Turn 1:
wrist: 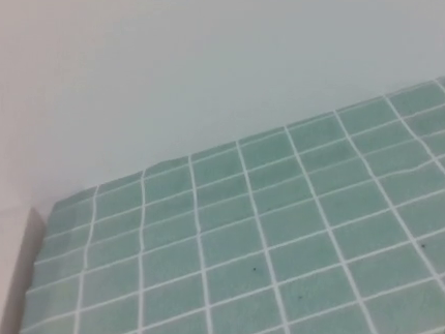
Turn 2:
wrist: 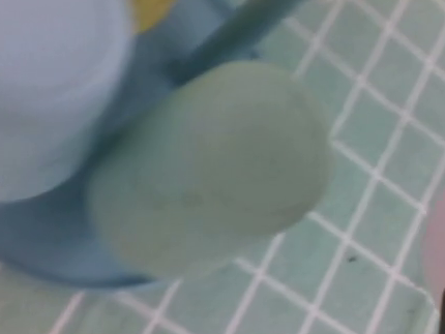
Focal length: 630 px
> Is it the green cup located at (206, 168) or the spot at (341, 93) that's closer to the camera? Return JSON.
{"value": "green cup located at (206, 168)"}
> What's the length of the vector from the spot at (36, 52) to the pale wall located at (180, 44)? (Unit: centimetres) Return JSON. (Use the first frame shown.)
{"value_cm": 11.5}
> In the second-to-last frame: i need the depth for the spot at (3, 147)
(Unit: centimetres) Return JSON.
{"value_cm": 56.5}
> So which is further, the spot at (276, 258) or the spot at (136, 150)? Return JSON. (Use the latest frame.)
{"value": "spot at (276, 258)"}
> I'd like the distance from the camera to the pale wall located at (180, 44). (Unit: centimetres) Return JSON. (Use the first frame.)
{"value_cm": 52.8}
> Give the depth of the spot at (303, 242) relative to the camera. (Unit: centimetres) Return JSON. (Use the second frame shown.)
{"value_cm": 35.7}
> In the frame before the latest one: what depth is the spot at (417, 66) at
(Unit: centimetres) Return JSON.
{"value_cm": 55.9}
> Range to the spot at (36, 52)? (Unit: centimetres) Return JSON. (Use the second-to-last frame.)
{"value_cm": 52.0}
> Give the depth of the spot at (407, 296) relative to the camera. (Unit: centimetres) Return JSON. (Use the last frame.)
{"value_cm": 37.7}
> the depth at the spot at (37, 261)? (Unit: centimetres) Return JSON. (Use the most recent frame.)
{"value_cm": 29.9}
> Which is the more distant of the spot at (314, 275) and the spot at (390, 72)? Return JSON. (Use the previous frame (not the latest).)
{"value": "spot at (390, 72)"}
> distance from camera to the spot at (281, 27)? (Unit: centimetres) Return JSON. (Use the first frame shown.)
{"value_cm": 52.8}
